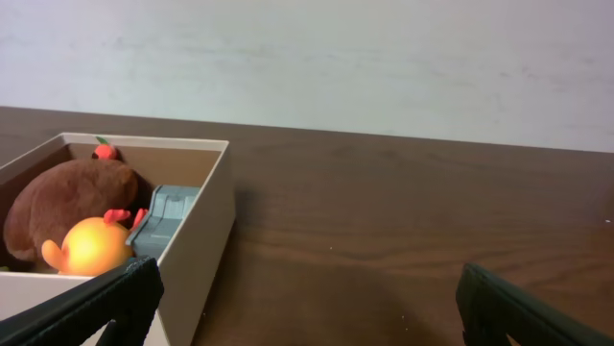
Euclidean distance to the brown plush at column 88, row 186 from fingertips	0.26 meters.
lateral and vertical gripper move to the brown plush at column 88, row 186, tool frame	0.19 meters to the left / 0.06 meters down.
